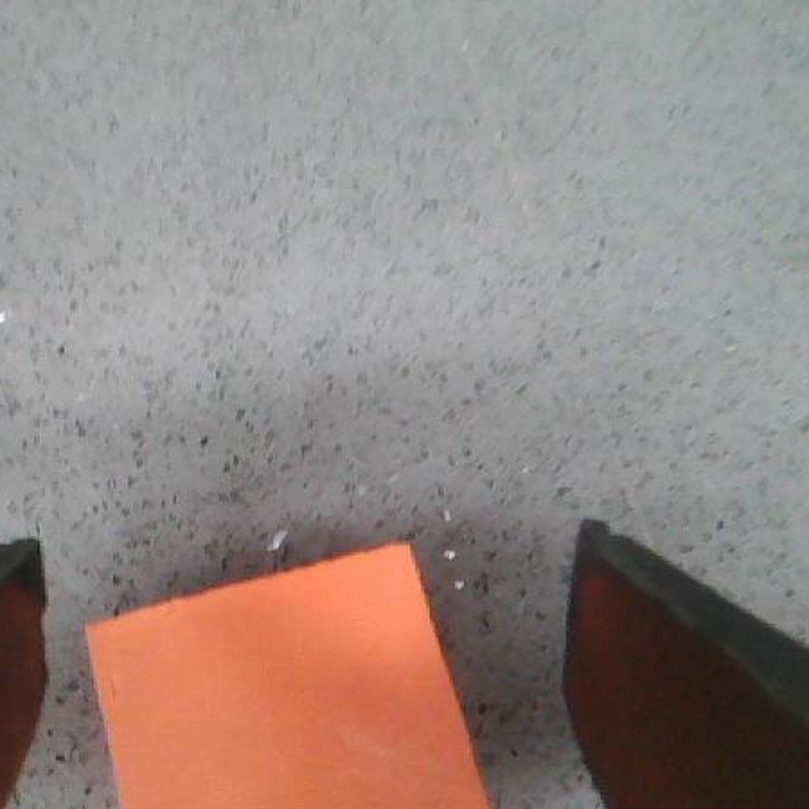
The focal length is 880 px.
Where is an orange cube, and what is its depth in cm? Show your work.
Position in the image: (286, 721)
Edges: (117, 786), (457, 700)
Span in pixels = sqrt((457 - 117)^2 + (786 - 700)^2) = 351 px
True span ≈ 5.8 cm
Depth = focal length * true span / span in pixels = 880 * 5.8 / 351 = 14.5 cm
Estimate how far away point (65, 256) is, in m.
0.248
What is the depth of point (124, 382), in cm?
23.4
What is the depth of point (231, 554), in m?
0.219
